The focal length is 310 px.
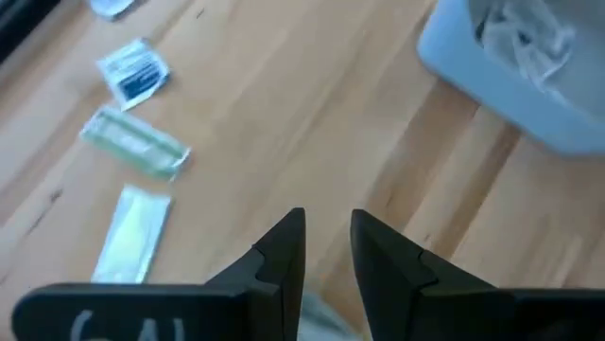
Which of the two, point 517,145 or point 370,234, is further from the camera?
point 517,145

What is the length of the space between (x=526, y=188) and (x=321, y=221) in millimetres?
180

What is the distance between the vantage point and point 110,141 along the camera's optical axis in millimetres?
255

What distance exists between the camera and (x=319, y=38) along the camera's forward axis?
279mm

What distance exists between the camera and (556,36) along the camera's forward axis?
27.3 cm

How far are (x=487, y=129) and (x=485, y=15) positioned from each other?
4.29 inches

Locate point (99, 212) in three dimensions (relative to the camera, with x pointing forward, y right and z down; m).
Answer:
(0.246, -0.166, 0.031)

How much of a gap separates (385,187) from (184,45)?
0.216 meters

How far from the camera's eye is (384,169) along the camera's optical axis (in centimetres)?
26.1

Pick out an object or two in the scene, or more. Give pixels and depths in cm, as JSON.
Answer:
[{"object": "white oblong wrapper", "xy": [132, 232], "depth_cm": 24.4}, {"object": "pale green strip", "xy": [135, 142], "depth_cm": 25.6}]

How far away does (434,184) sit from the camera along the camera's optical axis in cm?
26.1

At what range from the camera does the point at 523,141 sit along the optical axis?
270mm

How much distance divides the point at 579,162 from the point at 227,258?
1.038 ft

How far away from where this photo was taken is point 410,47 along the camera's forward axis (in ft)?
0.921

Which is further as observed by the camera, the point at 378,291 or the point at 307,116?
the point at 307,116

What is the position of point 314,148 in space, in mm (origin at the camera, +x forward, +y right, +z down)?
(262, 8, -22)

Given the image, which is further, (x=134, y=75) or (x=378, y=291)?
(x=134, y=75)

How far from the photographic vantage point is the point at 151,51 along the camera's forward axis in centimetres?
26.9
